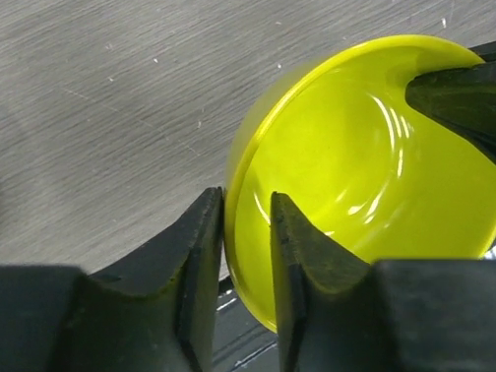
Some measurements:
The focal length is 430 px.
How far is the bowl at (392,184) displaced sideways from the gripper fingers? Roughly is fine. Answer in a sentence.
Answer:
The TCP must translate sideways to align with the bowl at (392,184), by 6 centimeters right.
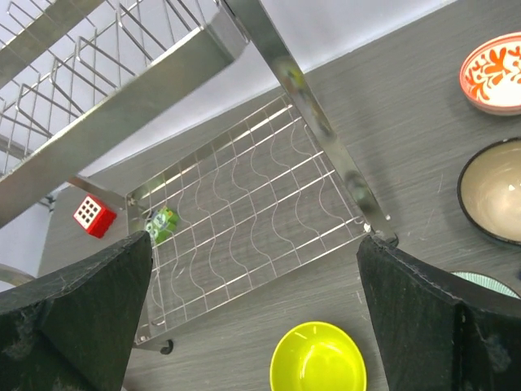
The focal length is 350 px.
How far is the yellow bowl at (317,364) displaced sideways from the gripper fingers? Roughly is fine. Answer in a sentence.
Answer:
The TCP must translate sideways to align with the yellow bowl at (317,364), by 7 centimeters right.
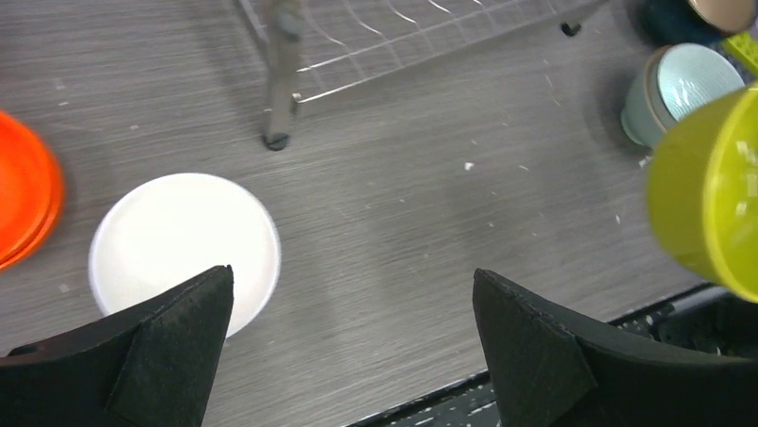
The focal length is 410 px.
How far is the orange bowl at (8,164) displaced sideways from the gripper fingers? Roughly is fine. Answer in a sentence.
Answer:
The TCP must translate sideways to align with the orange bowl at (8,164), by 23 centimeters left.
